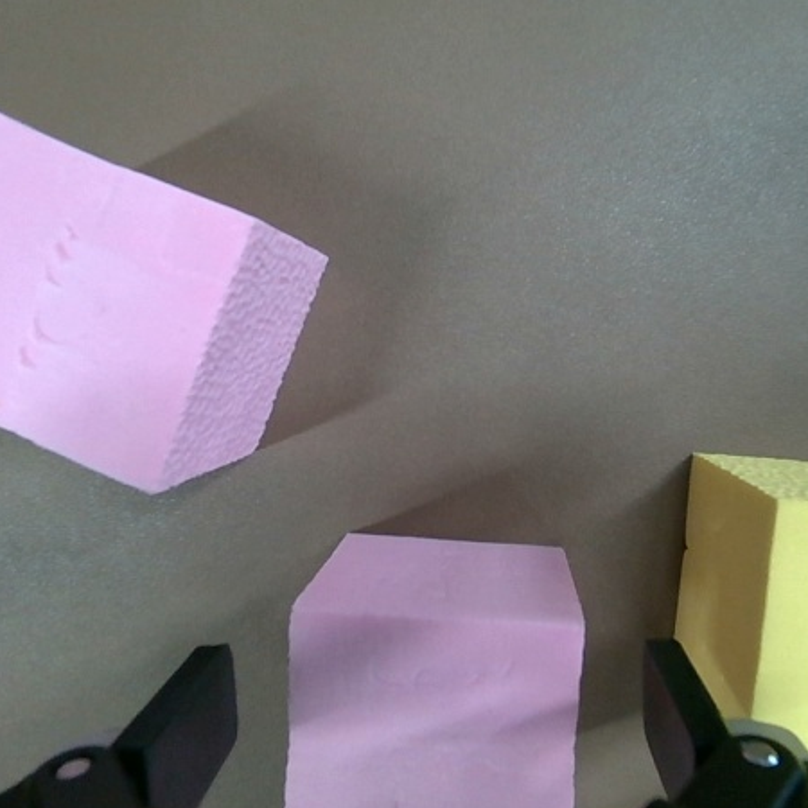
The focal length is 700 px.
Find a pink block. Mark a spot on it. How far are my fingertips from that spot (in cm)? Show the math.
Where the fingertips would meet: pixel (439, 654), depth ~ 16.4 cm
Pink block: pixel (435, 649), depth ~ 14.1 cm
Ahead = object depth - fingertip depth = 14.1 - 16.4 = -2.3 cm
Right of the fingertips ~ 0.1 cm
Down from the fingertips ~ -1.0 cm
Straight-line distance = sqrt(ahead**2 + right**2 + down**2) = sqrt((-2.3)**2 + 0.1**2 + (-1.0)**2) = 2.5 cm
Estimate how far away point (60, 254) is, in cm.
13.6
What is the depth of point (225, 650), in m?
0.145
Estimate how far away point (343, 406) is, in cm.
19.6
